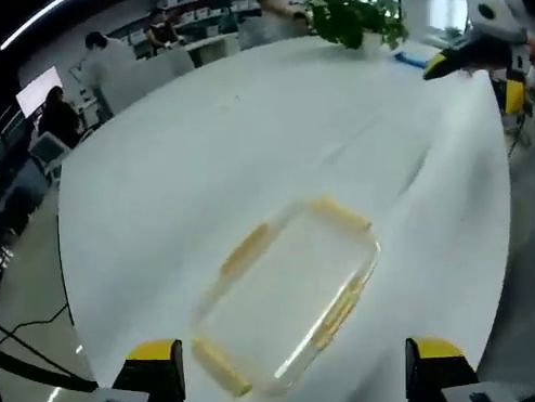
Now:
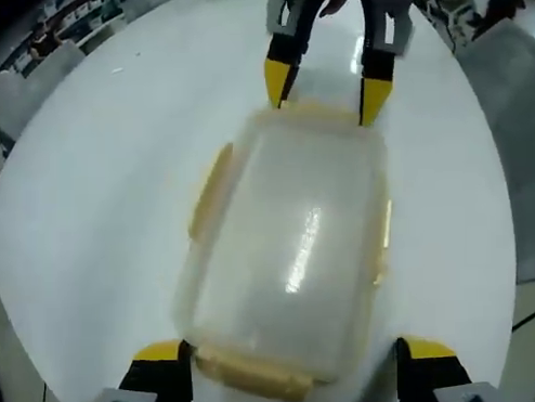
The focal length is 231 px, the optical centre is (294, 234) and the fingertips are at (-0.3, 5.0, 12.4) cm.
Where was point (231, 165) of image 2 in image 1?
[263, 237]
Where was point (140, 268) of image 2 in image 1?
[181, 277]
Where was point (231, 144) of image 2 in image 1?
[266, 224]
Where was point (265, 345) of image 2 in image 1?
[237, 356]
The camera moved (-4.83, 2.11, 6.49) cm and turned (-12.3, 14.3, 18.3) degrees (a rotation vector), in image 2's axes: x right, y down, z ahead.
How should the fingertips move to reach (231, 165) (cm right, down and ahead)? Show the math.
In image 1: (263, 237)
Lens distortion: too large to triangulate
Estimated depth ≈ 15.8 cm
Right of the camera ≈ -4.6 cm
Down from the camera ≈ -5.0 cm
Offset = (right, down, depth) - fingertips = (-4.6, -5.0, 15.8) - (-0.3, 5.0, 12.4) = (-4.3, -10.0, 3.4) cm
Between the fingers? no
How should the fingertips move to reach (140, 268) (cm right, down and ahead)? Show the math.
In image 1: (181, 277)
Lens distortion: too large to triangulate
Estimated depth ≈ 13.3 cm
Right of the camera ≈ -10.7 cm
Down from the camera ≈ 2.4 cm
Offset = (right, down, depth) - fingertips = (-10.7, 2.4, 13.3) - (-0.3, 5.0, 12.4) = (-10.4, -2.6, 0.9) cm
Between the fingers? no
